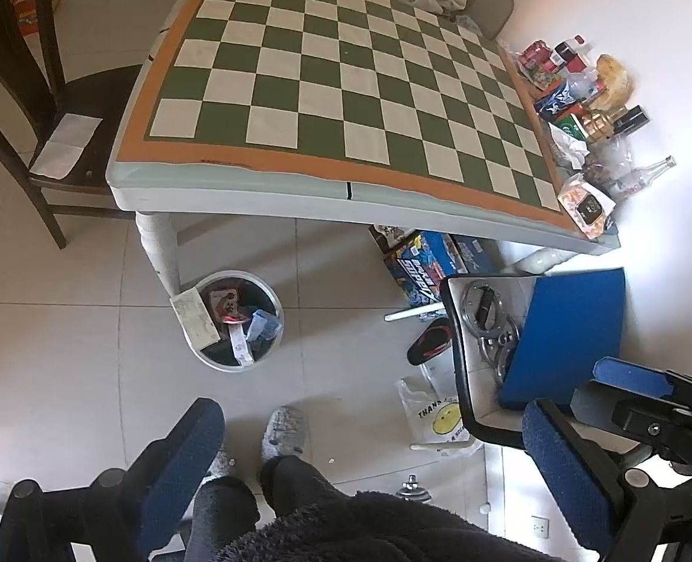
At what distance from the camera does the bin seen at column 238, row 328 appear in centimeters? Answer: 82.5 cm.
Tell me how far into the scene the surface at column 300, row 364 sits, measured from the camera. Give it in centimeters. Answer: 112.5 cm.
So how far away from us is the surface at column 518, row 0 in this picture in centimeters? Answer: 108.6 cm.
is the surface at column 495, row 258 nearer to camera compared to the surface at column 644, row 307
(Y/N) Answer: N.
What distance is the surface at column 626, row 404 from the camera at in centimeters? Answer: 9.5 cm.
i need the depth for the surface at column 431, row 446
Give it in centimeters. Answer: 106.9 cm.
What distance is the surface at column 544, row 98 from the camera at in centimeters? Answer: 78.5 cm.
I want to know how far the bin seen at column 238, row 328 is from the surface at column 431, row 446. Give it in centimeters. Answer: 72.0 cm.
